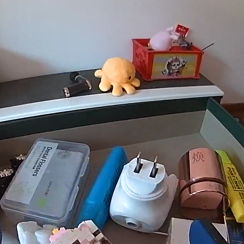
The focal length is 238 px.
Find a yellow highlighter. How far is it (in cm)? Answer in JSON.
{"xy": [235, 185], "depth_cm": 19.5}
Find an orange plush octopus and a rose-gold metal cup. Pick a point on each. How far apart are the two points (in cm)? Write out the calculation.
Orange plush octopus: pixel (118, 75), depth ≈ 97.4 cm
Rose-gold metal cup: pixel (201, 179), depth ≈ 18.3 cm
Offset across the image ≈ 35.0 cm
Depth offset = 97.4 − 18.3 = 79.1 cm
Straight-line distance = √(offset across the image² + depth offset²) = √(35.0² + 79.1²) = 86.5 cm
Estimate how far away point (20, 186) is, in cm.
19.4
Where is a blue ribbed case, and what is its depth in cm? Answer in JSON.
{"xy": [102, 183], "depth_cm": 20.8}
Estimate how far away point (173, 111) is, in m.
0.264
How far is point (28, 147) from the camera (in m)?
0.245
